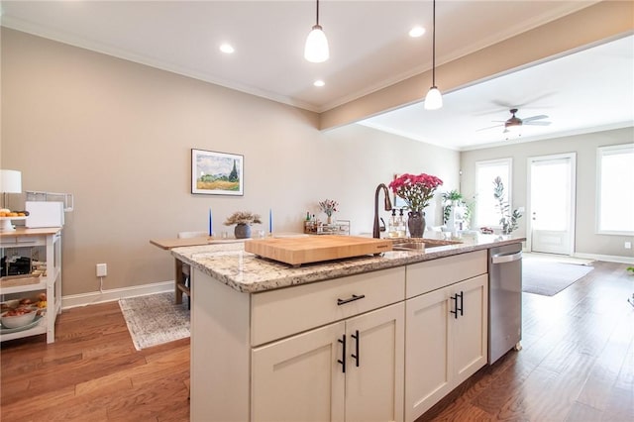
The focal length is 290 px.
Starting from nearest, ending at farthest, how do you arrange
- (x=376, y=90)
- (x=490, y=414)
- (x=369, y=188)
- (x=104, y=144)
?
(x=490, y=414), (x=104, y=144), (x=376, y=90), (x=369, y=188)

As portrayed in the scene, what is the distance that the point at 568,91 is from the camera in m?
4.28

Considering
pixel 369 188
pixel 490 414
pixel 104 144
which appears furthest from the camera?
pixel 369 188

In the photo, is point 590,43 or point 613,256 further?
point 613,256

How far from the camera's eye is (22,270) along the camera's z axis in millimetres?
2344

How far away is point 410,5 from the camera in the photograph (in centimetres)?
248

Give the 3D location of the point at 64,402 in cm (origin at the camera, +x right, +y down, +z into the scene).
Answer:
(-139, 105, 158)

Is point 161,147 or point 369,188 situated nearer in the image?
point 161,147

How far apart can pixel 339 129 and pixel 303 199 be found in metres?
1.55

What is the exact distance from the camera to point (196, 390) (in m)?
1.24

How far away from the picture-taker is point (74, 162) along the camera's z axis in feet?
9.76

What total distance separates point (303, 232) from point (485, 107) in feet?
12.3

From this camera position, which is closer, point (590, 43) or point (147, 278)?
point (590, 43)

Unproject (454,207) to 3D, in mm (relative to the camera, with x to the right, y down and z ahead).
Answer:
(3682, -93, 7719)

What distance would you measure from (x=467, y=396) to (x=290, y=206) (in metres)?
3.44

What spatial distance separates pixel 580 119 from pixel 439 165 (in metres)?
2.84

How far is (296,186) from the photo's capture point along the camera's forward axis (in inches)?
185

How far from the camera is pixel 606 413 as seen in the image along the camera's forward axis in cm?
154

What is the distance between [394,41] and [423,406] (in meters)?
3.18

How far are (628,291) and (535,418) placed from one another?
369cm

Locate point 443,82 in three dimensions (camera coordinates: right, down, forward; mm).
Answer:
(1458, -1481, 3320)

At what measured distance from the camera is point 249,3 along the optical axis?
2475 mm

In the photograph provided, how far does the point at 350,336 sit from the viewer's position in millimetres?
1071
